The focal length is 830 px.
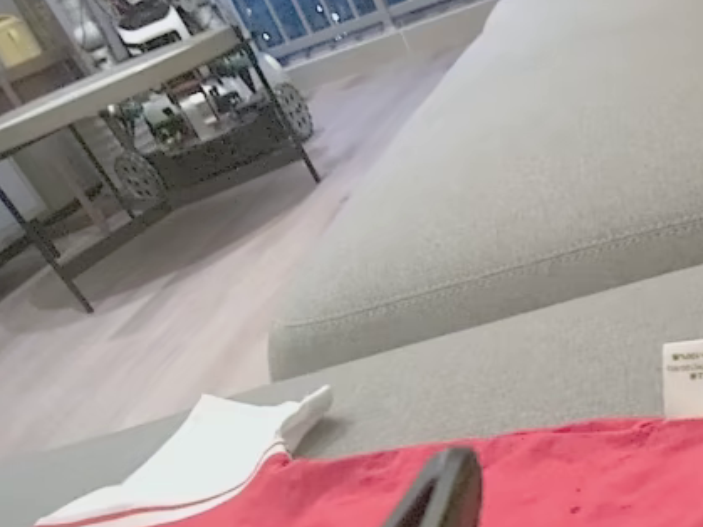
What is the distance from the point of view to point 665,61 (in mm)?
857

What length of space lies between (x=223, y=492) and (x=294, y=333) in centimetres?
33.5

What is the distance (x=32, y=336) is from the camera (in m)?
2.374

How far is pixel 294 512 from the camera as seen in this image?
38.7 centimetres

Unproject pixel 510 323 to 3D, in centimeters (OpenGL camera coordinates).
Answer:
(8.9, -3.4, -47.6)

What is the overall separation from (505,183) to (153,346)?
1.303 metres

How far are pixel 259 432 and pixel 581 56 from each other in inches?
27.44

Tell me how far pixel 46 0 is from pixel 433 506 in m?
3.761

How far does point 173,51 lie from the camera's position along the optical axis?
2417 mm

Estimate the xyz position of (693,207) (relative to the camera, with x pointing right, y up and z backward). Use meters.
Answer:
(0.256, 0.046, -0.605)

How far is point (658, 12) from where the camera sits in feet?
3.451

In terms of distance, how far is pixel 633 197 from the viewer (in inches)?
25.19

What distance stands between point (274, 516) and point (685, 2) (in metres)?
0.937

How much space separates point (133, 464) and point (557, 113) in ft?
1.706

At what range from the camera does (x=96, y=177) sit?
10.544ft

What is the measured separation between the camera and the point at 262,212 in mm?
2458

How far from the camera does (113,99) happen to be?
219.8cm

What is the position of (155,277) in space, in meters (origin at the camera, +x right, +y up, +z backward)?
(-0.466, -0.043, -2.361)
